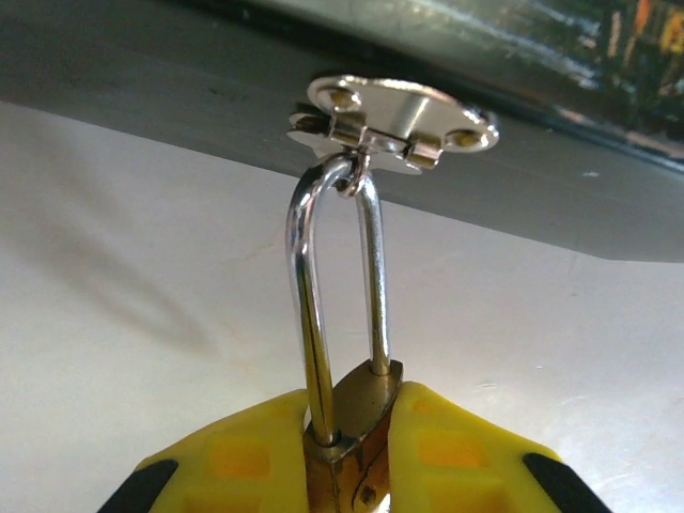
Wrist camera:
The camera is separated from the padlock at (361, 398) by 3 in.
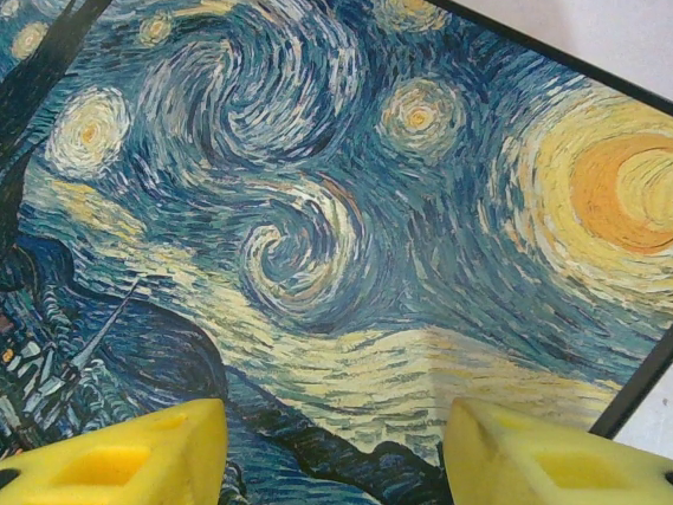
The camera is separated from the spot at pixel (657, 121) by 7 in.
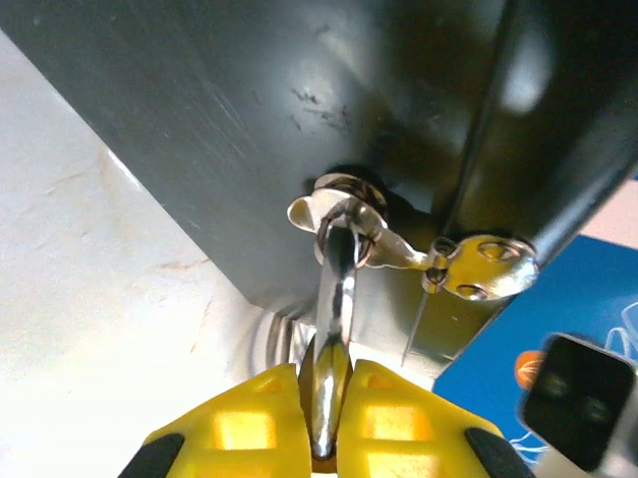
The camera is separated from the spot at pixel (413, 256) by 3 in.
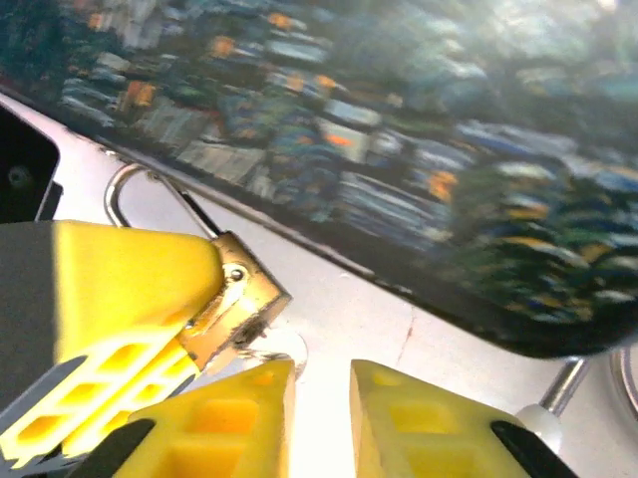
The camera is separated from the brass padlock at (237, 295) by 4 in.
